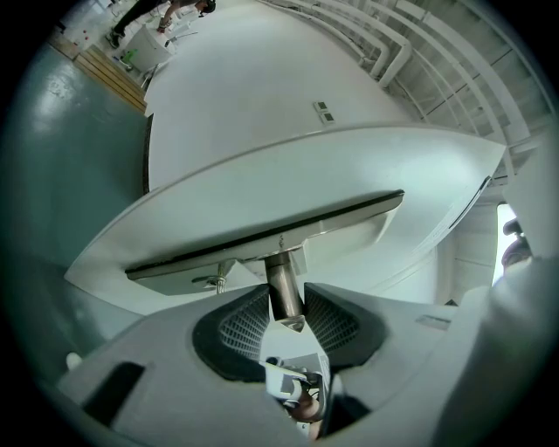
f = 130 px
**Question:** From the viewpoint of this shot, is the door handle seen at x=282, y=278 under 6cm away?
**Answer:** No

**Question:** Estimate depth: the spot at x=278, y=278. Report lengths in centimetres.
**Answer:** 11.3cm

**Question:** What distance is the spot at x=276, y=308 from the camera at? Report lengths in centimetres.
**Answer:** 10.8cm

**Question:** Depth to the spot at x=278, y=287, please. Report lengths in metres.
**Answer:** 0.111m

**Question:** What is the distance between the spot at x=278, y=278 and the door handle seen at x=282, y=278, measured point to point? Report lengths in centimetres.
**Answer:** 0.4cm

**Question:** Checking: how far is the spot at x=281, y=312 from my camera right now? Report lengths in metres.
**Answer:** 0.106m

